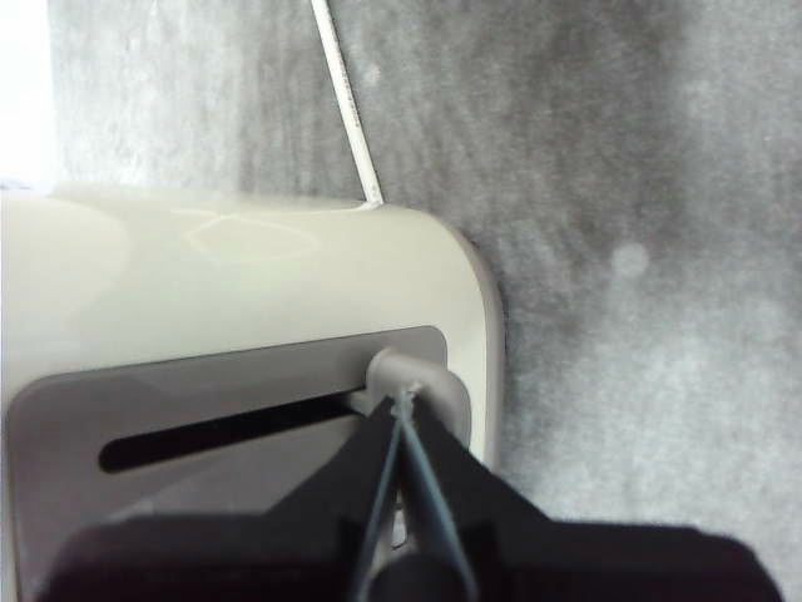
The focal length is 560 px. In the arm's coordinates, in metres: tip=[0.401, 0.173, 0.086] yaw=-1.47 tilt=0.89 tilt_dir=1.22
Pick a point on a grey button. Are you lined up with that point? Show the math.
Grey button: at (409, 376)
Where the gripper would land, going straight down: (608, 372)
Error right in the picture ≈ -0.016 m
Error up in the picture ≈ 0.004 m
Picture right, in the arm's axes = (cos(yaw), sin(yaw)) = (cos(-1.47), sin(-1.47)) = (0.101, -0.995)
Picture up, in the arm's axes = (-sin(yaw), cos(yaw)) = (0.995, 0.101)
Move = error right × picture right + error up × picture up = -0.016 × (0.101, -0.995) + 0.004 × (0.995, 0.101) = (0.002, 0.016) m
Target = tip + move = (0.401, 0.173) + (0.002, 0.016) = (0.403, 0.189) m
Distance to move = √(0.002² + 0.016²) = 0.016 m
Lined up (within 0.02 m)? 0.016 < 0.02, so yes
